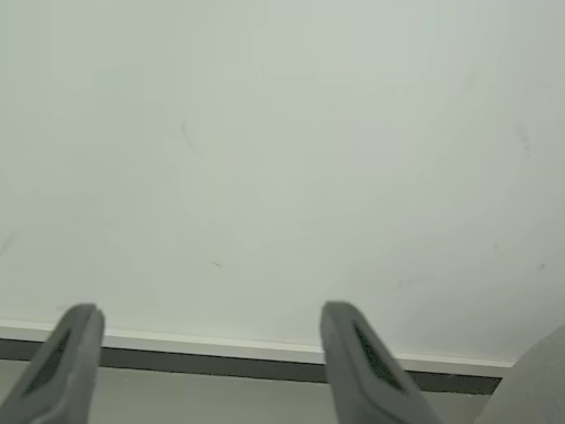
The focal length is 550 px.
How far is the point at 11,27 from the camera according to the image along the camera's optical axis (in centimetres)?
55.9

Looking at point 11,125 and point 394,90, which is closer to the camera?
point 11,125

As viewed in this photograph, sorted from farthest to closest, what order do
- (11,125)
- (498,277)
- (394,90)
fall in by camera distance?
(498,277) → (394,90) → (11,125)

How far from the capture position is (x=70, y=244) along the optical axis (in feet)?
2.227

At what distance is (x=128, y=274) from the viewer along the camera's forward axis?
2.354 ft

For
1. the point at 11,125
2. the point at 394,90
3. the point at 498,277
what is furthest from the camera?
the point at 498,277

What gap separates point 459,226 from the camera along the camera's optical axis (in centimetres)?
80.1

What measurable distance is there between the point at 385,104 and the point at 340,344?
0.627 meters

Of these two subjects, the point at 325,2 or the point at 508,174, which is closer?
the point at 325,2

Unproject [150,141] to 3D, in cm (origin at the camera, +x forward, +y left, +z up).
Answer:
(64.7, 15.8, 8.4)

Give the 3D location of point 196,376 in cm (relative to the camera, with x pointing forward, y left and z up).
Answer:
(81.5, 13.3, -25.6)

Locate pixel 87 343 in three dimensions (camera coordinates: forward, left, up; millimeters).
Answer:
(92, 35, -23)

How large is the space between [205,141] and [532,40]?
399 millimetres

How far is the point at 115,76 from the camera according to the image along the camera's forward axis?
0.605 m

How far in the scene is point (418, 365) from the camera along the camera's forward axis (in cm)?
89.4

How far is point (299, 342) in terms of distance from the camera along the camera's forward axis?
838mm

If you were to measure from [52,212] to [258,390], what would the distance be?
0.414 metres

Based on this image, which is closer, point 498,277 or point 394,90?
point 394,90

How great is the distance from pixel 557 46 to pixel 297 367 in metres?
0.549

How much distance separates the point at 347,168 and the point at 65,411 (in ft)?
2.166

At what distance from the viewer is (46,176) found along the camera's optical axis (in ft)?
2.082

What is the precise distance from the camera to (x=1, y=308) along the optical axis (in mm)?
698

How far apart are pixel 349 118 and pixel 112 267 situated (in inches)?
14.15
